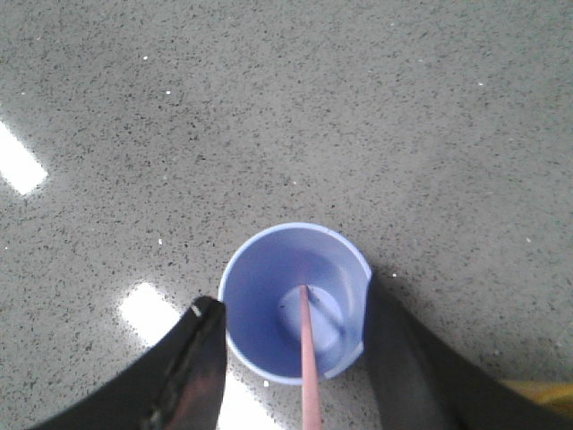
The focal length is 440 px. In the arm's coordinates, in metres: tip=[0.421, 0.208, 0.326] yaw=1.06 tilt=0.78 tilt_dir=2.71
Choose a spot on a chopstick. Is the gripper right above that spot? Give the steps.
Chopstick: at (306, 350)
Where the gripper would land: (311, 357)
Error right in the image ≈ -0.002 m
Error up in the image ≈ 0.004 m
Image right, in the arm's axes = (cos(yaw), sin(yaw)) = (cos(1.06), sin(1.06)) = (0.489, 0.872)
Image up, in the arm's axes = (-sin(yaw), cos(yaw)) = (-0.872, 0.489)
Move = error right × image right + error up × image up = -0.002 × (0.489, 0.872) + 0.004 × (-0.872, 0.489) = (-0.004, 0.000) m
New position = tip + move = (0.421, 0.208) + (-0.004, 0.000) = (0.417, 0.208) m
Distance to move = √((-0.004)² + 0.000²) = 0.004 m
Lined up (within 0.02 m)? 0.004 < 0.02, so yes
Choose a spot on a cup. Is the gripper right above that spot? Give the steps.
Cup: at (260, 323)
Where the gripper would land: (311, 357)
Error right in the image ≈ -0.033 m
Error up in the image ≈ 0.025 m
Image right, in the arm's axes = (cos(yaw), sin(yaw)) = (cos(1.06), sin(1.06)) = (0.489, 0.872)
Image up, in the arm's axes = (-sin(yaw), cos(yaw)) = (-0.872, 0.489)
Move = error right × image right + error up × image up = -0.033 × (0.489, 0.872) + 0.025 × (-0.872, 0.489) = (-0.038, -0.017) m
New position = tip + move = (0.421, 0.208) + (-0.038, -0.017) = (0.383, 0.191) m
Distance to move = √((-0.038)² + (-0.017)²) = 0.042 m
Lined up (within 0.02 m)? 0.042 ≥ 0.02, so no
